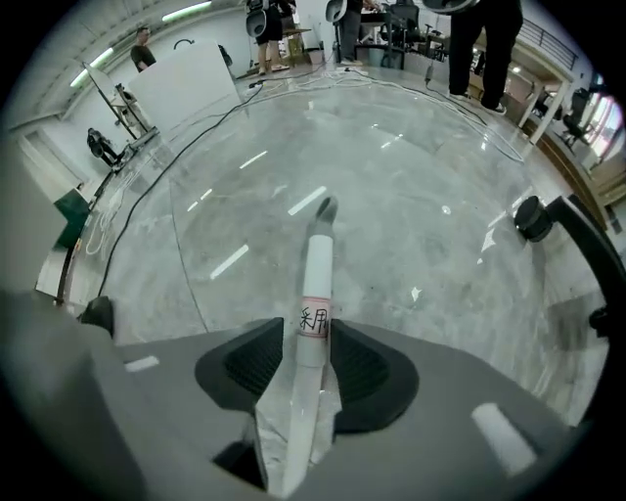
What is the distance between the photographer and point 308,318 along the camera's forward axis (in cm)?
10.6

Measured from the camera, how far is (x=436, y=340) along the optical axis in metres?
0.101

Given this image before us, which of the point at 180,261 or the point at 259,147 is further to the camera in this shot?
the point at 259,147

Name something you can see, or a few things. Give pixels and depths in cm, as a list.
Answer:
- broom (319, 259): 13.5 cm

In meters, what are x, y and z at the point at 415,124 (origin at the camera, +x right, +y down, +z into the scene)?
(0.249, -0.294, 0.247)

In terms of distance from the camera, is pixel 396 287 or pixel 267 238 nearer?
pixel 396 287

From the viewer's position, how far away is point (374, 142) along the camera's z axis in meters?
0.219

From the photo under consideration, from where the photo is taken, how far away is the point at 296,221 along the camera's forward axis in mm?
167

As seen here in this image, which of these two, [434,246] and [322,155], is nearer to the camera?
[434,246]

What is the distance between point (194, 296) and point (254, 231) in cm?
10.9

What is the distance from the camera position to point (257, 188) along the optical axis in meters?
0.199

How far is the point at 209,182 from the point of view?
0.227 metres

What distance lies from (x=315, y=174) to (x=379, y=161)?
0.333 ft

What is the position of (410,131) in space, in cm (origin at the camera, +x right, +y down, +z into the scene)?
(21.3, -24.9, 23.2)

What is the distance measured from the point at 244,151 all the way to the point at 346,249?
283mm

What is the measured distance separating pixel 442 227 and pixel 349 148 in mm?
185

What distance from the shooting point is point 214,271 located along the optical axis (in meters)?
0.154

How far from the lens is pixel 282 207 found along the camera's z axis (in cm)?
17.8
